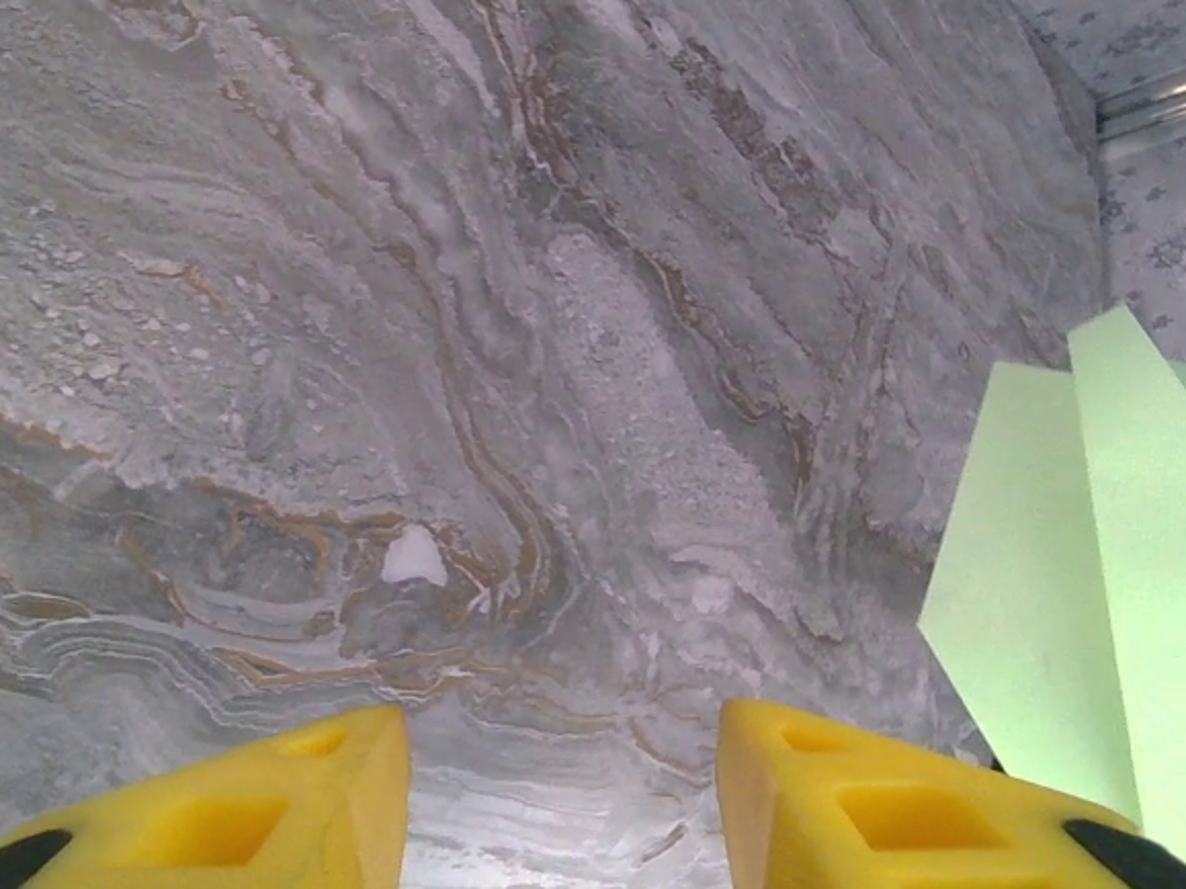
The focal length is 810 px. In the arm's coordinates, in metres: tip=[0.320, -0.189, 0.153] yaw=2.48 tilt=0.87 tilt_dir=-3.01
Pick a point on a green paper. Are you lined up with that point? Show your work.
Green paper: at (1070, 566)
Going straight down, the gripper lands at: (204, 642)
Offset right in the picture ≈ 0.231 m
Offset up in the picture ≈ 0.016 m
Picture right, in the arm's axes = (cos(yaw), sin(yaw)) = (cos(2.48), sin(2.48)) = (-0.789, 0.614)
Picture up, in the arm's axes = (-sin(yaw), cos(yaw)) = (-0.614, -0.789)
Move = offset right * picture right + offset up * picture up = 0.231 * (-0.789, 0.614) + 0.016 * (-0.614, -0.789) = (-0.192, 0.129) m
Target = tip + move = (0.320, -0.189) + (-0.192, 0.129) = (0.128, -0.060) m
Length of the move = sqrt((-0.192)^2 + 0.129^2) = 0.231 m
Lined up (within 0.02 m)? 0.231 >= 0.02, so no
